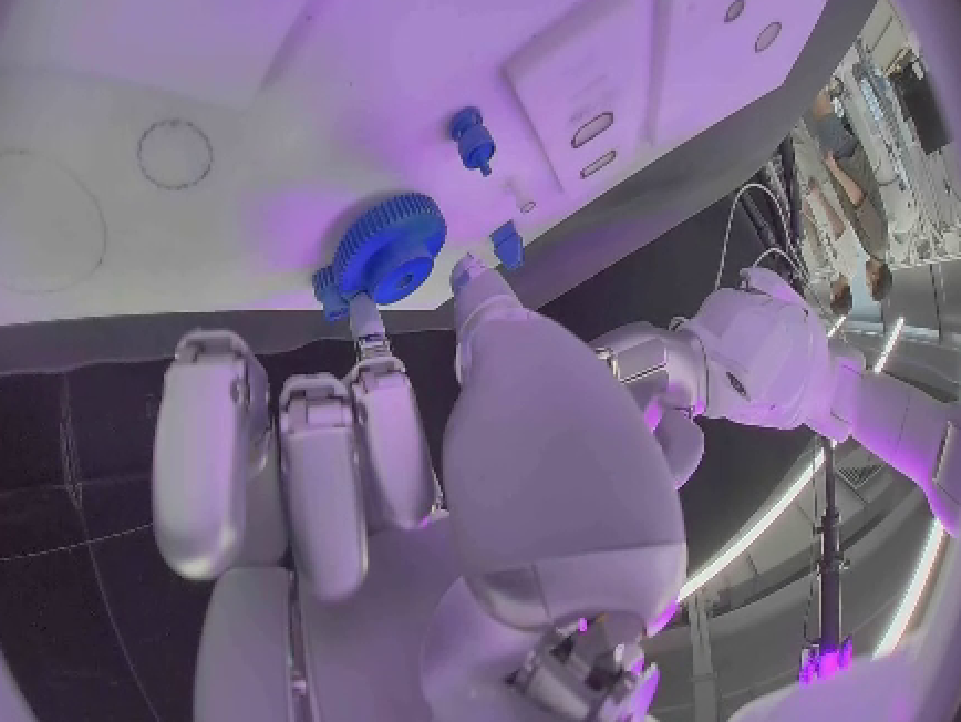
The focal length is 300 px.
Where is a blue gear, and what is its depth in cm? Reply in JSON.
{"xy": [390, 249], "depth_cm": 13.7}
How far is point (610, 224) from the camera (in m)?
0.311
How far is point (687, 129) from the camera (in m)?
0.152
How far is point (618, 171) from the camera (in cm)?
17.9
